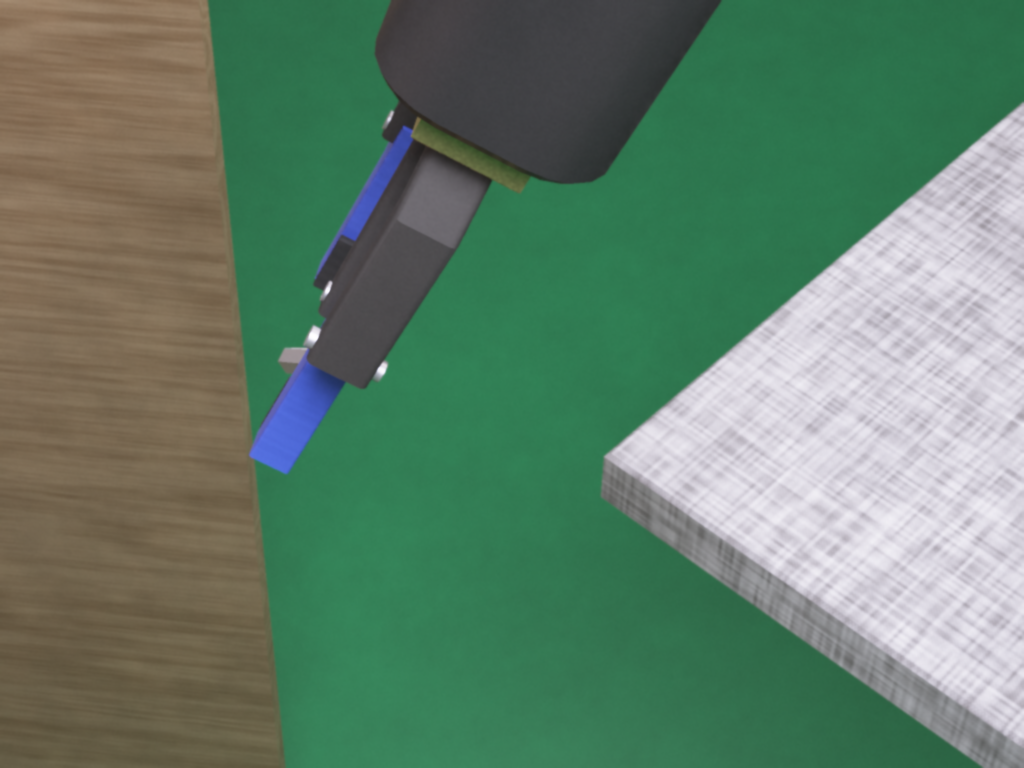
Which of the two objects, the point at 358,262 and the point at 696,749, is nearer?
the point at 358,262

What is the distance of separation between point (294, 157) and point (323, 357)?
5.364 ft

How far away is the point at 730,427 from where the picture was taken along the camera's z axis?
0.91 m

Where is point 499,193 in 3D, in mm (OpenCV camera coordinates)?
(-11, -175, 2012)

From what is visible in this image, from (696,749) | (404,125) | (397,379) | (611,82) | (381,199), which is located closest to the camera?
(611,82)

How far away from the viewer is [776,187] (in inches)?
79.74

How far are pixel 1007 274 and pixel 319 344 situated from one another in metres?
0.61

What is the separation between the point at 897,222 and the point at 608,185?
3.403 ft

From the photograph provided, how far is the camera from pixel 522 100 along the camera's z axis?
1.237ft

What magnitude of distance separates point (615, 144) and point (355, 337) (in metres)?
0.07

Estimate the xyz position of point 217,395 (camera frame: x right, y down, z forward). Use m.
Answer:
(-0.148, 0.006, 1.101)

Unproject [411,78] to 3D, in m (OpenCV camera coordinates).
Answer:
(-0.017, -0.053, 0.380)

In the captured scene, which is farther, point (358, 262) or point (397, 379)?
point (397, 379)

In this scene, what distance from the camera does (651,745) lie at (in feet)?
5.30

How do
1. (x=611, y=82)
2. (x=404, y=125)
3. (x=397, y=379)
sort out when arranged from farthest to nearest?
(x=397, y=379)
(x=404, y=125)
(x=611, y=82)

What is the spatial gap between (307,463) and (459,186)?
1.40 m

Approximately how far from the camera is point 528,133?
0.38 metres

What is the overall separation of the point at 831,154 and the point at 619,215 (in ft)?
0.72

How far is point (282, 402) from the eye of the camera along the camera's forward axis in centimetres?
45.4

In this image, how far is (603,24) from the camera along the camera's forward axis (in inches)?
14.39

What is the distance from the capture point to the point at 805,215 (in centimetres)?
200.1

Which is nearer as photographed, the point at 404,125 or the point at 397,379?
the point at 404,125

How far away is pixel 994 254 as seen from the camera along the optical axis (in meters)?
0.98
